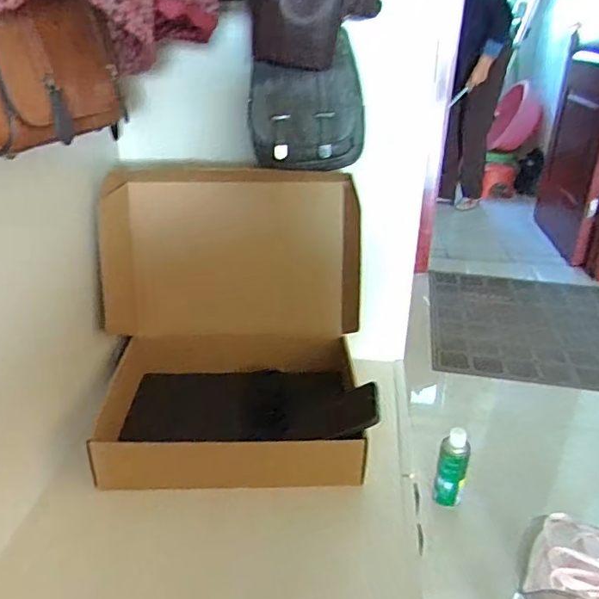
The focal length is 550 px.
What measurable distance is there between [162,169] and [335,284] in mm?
336

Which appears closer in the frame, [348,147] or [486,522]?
[348,147]

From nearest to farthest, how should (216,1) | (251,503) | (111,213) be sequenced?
(216,1) < (251,503) < (111,213)

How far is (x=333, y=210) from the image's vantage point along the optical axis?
904 millimetres

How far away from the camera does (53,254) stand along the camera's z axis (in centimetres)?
74.6

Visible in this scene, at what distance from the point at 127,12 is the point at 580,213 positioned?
2453 mm

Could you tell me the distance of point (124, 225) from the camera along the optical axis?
873 mm

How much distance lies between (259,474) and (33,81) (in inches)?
21.04

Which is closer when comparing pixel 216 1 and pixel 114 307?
pixel 216 1

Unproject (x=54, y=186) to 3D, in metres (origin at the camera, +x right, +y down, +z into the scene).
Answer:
(-0.323, -0.149, 0.718)

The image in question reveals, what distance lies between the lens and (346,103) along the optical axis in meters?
0.726

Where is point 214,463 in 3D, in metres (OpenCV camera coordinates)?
(-0.115, 0.223, 0.741)

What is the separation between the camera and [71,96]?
0.514m

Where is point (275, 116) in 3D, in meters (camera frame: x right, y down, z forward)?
(-0.032, -0.246, 0.733)

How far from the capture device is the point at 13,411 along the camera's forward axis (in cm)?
70.8

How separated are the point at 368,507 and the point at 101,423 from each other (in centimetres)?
39.3

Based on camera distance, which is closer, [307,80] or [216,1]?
[216,1]

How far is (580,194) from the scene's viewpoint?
2531 mm

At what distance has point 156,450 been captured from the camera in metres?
0.734

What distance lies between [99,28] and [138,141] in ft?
0.975

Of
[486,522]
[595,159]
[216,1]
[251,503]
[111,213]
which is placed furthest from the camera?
[595,159]

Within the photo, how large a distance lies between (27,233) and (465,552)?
1093 mm

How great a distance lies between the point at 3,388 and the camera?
0.697 metres
